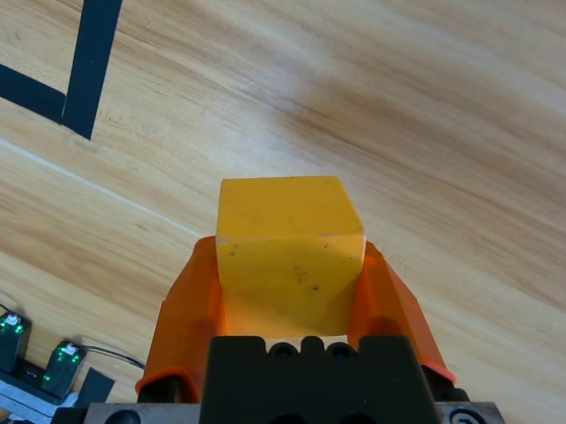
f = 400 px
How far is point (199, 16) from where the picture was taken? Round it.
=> approx. 8 inches
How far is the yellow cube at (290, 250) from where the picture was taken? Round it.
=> approx. 5 inches
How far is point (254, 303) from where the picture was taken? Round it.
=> approx. 5 inches
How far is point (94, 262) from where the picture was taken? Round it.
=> approx. 11 inches
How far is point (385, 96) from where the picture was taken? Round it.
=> approx. 8 inches
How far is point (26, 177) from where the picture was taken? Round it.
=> approx. 10 inches
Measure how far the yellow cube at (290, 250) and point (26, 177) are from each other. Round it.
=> approx. 9 inches
